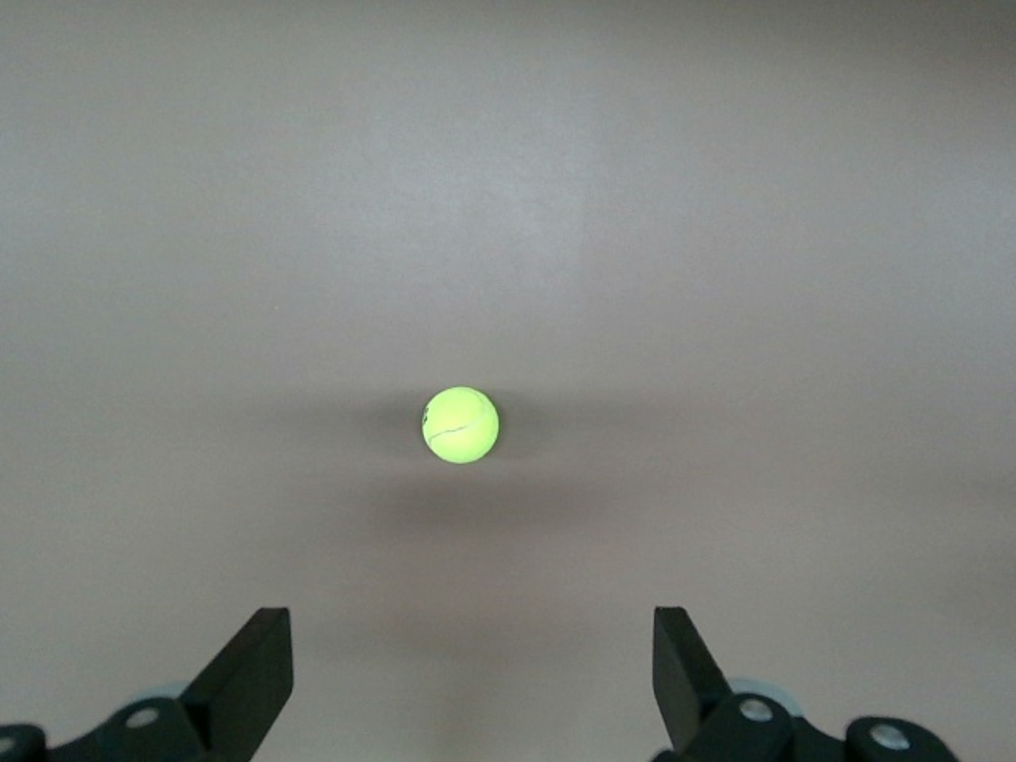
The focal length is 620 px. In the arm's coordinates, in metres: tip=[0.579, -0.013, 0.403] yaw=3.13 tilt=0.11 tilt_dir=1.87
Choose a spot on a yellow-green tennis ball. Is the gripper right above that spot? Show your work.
Yellow-green tennis ball: pixel (461, 416)
Where the gripper would land: (486, 373)
Gap right in the image ≈ -0.021 m
Gap up in the image ≈ -0.025 m
Image right, in the arm's axes = (cos(yaw), sin(yaw)) = (cos(3.13), sin(3.13)) = (-1.000, 0.012)
Image up, in the arm's axes = (-sin(yaw), cos(yaw)) = (-0.012, -1.000)
Move = gap right × image right + gap up × image up = -0.021 × (-1.000, 0.012) + (-0.025) × (-0.012, -1.000) = (0.021, 0.025) m
New position = tip + move = (0.579, -0.013) + (0.021, 0.025) = (0.600, 0.012) m
Distance to move = √(0.021² + 0.025²) = 0.033 m
Lined up (within 0.02 m)? 0.033 ≥ 0.02, so no
